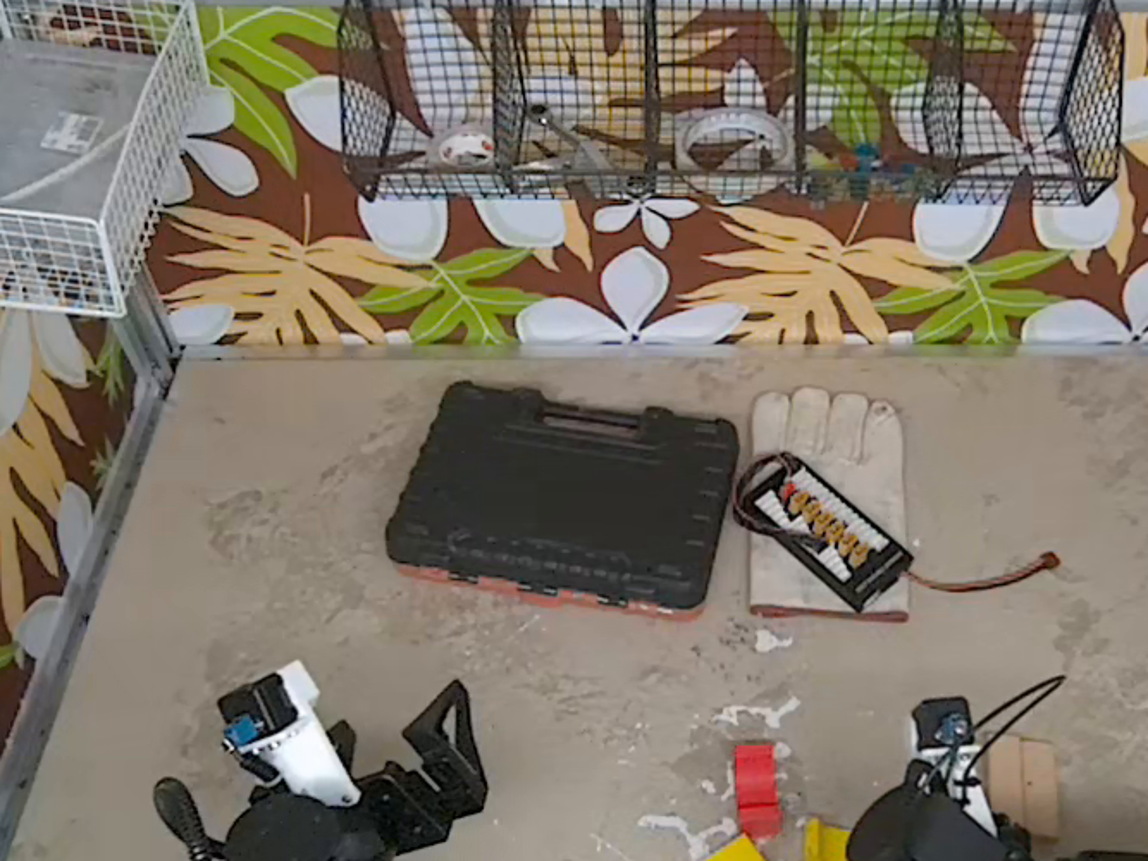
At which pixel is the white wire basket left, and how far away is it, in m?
(23, 159), 0.864 m
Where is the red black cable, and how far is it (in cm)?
(1050, 562), 106.7 cm
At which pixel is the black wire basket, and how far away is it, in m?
(876, 61), 0.985 m
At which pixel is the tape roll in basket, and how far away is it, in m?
(725, 136), 1.001 m
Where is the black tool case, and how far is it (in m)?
(632, 507), 1.062 m
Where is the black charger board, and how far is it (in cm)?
(785, 500), 106.8 cm
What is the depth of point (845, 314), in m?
1.24
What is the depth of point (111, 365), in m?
1.19
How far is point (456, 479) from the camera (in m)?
1.07
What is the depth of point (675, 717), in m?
0.98
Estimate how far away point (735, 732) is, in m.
0.97
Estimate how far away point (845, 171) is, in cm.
98.0
